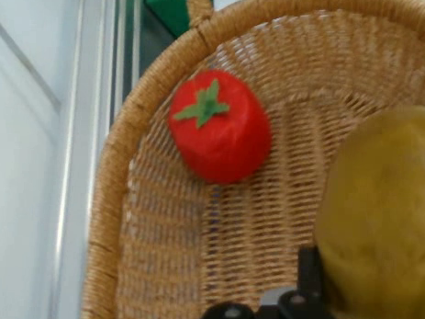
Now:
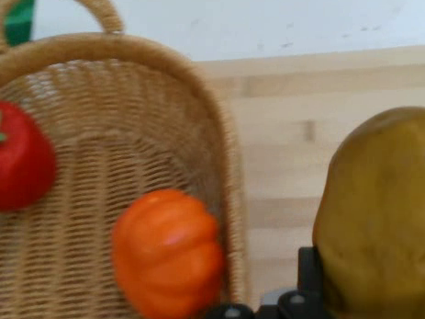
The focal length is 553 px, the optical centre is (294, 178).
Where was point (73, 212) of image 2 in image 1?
[294, 180]
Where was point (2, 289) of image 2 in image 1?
[234, 261]
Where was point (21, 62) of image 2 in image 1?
[228, 25]
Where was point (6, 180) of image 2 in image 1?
[234, 152]
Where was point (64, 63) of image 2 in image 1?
[269, 22]
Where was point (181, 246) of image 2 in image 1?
out of view
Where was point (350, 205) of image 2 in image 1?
moved
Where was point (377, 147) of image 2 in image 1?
moved
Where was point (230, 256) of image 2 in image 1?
out of view
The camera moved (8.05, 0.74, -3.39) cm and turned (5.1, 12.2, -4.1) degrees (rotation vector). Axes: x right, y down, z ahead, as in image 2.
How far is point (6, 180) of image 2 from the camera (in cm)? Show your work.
In image 1: (234, 152)
Lens distortion: too large to triangulate
Estimated depth ≈ 38.5 cm
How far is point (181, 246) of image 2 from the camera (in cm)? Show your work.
In image 1: out of view, so can't triangulate
Estimated depth ≈ 32.8 cm
